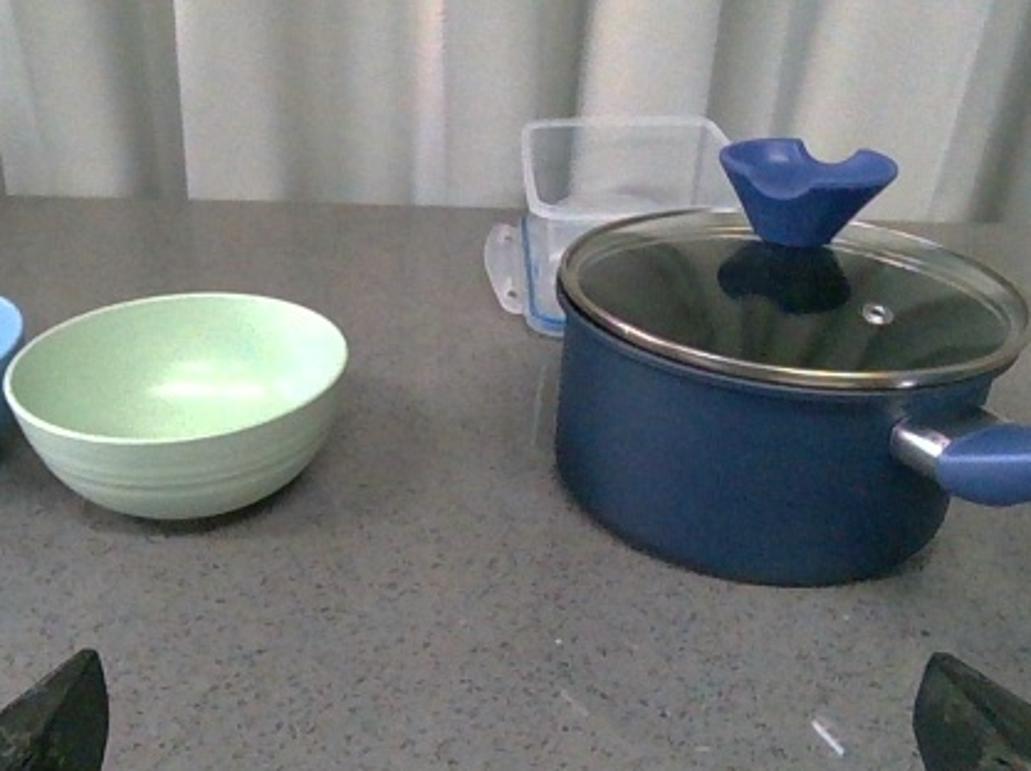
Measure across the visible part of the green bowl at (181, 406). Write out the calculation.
Real span: about 12.3 cm
Opposite edges: (11, 405), (335, 405)
Span in pixels = 335 - 11 = 324 px
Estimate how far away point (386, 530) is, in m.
0.39
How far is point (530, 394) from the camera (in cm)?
49.1
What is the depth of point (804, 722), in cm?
30.3
